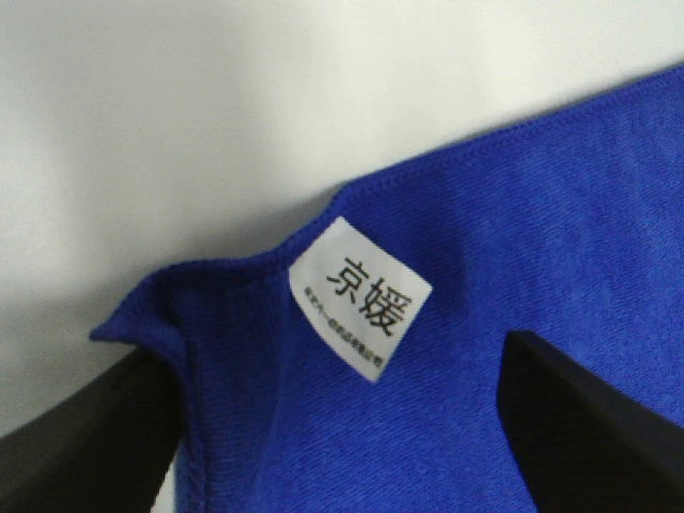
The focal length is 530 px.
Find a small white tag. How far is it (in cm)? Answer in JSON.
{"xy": [357, 294], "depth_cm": 13.1}
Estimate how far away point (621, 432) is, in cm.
7.8
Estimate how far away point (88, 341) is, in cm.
12.2
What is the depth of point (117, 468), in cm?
8.7
